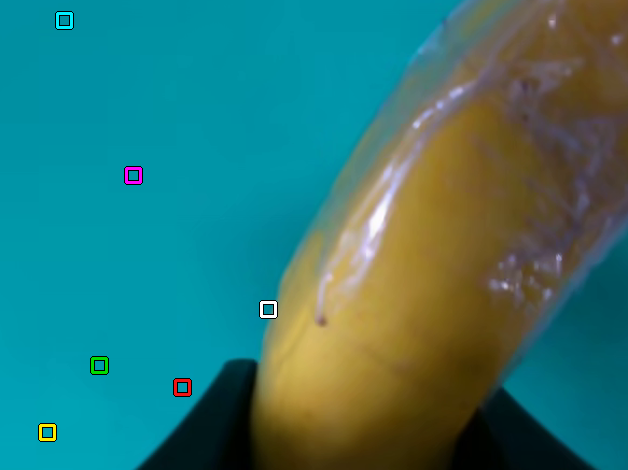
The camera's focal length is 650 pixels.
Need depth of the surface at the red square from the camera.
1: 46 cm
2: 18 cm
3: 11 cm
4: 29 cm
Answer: 4
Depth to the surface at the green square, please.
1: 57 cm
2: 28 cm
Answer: 2
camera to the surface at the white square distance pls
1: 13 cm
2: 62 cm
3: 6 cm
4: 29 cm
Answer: 4
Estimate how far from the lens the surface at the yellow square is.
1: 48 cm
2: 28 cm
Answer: 2
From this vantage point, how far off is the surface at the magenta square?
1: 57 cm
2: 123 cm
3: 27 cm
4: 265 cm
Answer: 3
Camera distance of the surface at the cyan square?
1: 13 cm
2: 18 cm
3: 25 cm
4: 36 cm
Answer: 3
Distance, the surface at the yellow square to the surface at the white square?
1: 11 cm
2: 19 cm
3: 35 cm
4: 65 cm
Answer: 1
